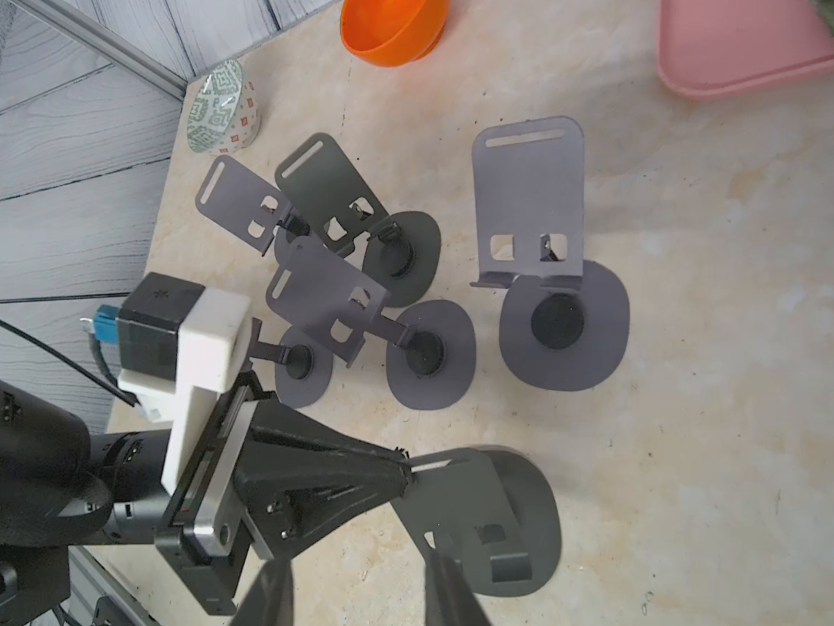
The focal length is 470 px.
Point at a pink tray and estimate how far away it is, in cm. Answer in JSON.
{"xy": [741, 32], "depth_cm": 27.9}
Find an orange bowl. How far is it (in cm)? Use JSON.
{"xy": [395, 9], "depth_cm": 44.7}
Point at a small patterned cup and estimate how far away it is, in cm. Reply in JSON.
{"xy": [224, 113], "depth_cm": 58.1}
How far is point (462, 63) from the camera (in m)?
0.42
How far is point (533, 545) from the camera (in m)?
0.28
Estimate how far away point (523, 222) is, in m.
0.26
